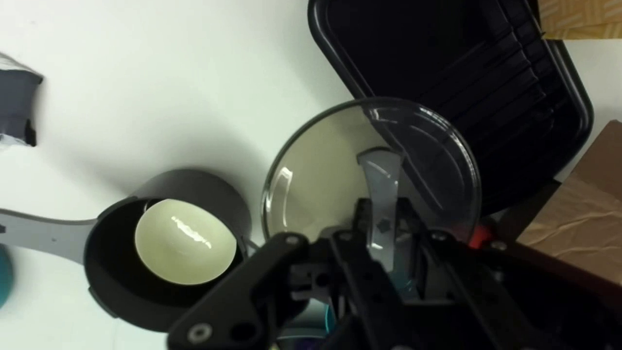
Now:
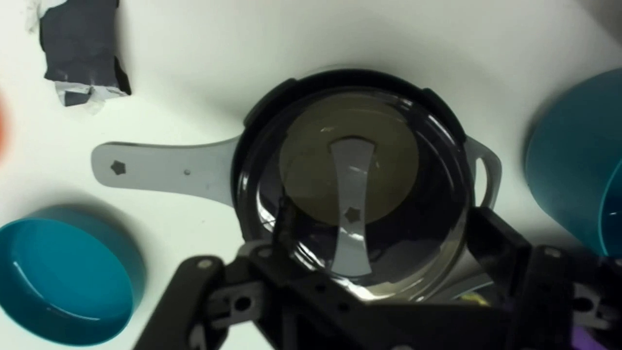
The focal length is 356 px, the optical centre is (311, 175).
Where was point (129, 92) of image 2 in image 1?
[34, 144]
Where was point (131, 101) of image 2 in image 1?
[34, 150]
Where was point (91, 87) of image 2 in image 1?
[2, 135]
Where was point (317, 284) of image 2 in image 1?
on the gripper
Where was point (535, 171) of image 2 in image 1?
hidden
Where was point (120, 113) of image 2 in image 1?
[20, 161]
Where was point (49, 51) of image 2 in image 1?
out of view
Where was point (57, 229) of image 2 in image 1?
out of view
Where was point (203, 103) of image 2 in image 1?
[94, 166]
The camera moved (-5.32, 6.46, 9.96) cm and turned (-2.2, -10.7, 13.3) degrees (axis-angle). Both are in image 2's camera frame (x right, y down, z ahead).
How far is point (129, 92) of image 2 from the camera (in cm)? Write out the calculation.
In image 1: (34, 144)
Lens distortion: small
With the camera's turn undone = (34, 144) rotated by (2.2, 10.7, -13.3) degrees = (126, 185)
Shift in y = 185 − 92 = 93 px
Pixels from centre = 185 − 175 = 10 px
Depth = (focal length × move down − pixels from centre × move ahead) / shift = (356 × 6.46 − 10 × 9.96) / 93 = (2299.76 − 99.6) / 93 = 2200.16 / 93 = 23.7 cm
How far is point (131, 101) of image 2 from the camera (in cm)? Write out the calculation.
In image 1: (34, 150)
Lens distortion: small
With the camera's turn undone = (34, 150) rotated by (2.2, 10.7, -13.3) degrees = (128, 190)
Shift in y = 190 − 101 = 89 px
Pixels from centre = 190 − 175 = 15 px
Depth = (focal length × move down − pixels from centre × move ahead) / shift = (356 × 6.46 − 15 × 9.96) / 89 = (2299.76 − 149.4) / 89 = 2150.36 / 89 = 24.2 cm
